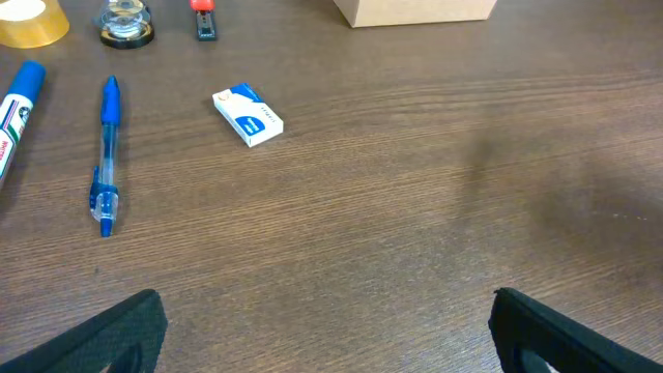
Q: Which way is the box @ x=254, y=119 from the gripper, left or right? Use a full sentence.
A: In this image, the box @ x=254, y=119 sits on the gripper's left.
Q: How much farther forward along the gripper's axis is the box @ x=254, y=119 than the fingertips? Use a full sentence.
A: Looking down the gripper's axis, the fingertips are behind the box @ x=254, y=119 by 17.8cm.
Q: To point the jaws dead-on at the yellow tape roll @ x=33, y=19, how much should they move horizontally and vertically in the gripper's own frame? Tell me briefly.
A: Go 24.6cm to the left and 7.6cm up.
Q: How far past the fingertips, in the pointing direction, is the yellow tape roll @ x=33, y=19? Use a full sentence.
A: The yellow tape roll @ x=33, y=19 lies ahead of the gripper tips, along the gripper axis, by 23.7cm.
